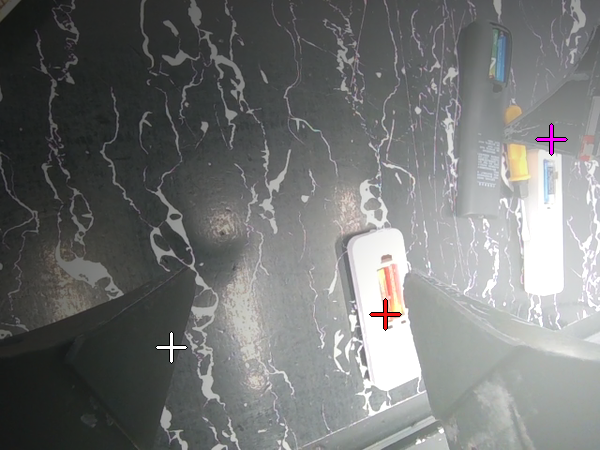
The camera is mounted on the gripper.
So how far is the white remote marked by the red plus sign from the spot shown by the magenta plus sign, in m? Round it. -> 0.21 meters
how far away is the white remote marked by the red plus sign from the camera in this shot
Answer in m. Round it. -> 0.29 meters
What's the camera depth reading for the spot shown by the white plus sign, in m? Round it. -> 0.13 meters
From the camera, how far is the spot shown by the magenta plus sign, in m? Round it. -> 0.31 meters
